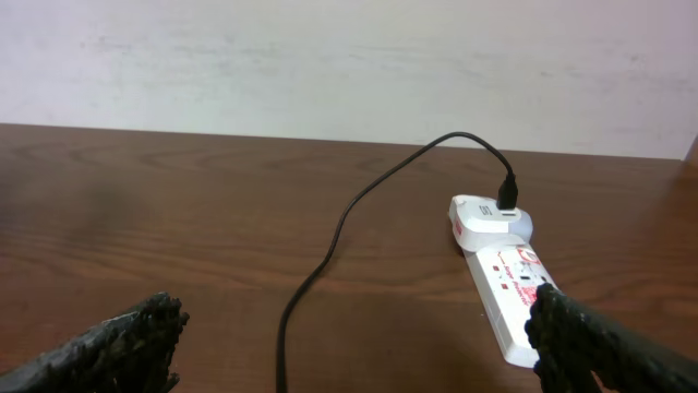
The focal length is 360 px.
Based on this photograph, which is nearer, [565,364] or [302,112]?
[565,364]

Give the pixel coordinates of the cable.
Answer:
(340, 224)

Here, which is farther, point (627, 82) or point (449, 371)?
point (627, 82)

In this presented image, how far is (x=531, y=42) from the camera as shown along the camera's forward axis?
0.535 metres

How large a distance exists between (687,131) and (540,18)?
34.0 centimetres

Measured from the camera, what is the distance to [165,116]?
0.610 m

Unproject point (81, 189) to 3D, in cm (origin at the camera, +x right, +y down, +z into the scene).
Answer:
(-34.4, -0.7, 45.5)

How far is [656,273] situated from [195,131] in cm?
66.8

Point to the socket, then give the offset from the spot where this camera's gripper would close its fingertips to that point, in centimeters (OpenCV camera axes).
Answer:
[502, 289], offset (13.2, 4.6, 20.3)

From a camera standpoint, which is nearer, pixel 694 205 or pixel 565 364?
pixel 565 364

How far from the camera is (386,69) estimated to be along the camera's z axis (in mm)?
562

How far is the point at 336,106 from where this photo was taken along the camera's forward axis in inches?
23.40

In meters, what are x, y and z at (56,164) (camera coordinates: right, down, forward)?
(-0.423, -0.044, 0.511)

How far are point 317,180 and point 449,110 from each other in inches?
10.37

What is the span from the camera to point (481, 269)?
0.324 m

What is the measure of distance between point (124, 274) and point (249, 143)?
317mm

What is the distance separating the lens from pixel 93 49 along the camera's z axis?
559 millimetres

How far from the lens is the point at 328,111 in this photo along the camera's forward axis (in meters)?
0.599

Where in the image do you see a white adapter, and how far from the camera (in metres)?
(491, 218), 0.335 metres

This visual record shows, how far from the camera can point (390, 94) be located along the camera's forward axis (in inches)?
22.90
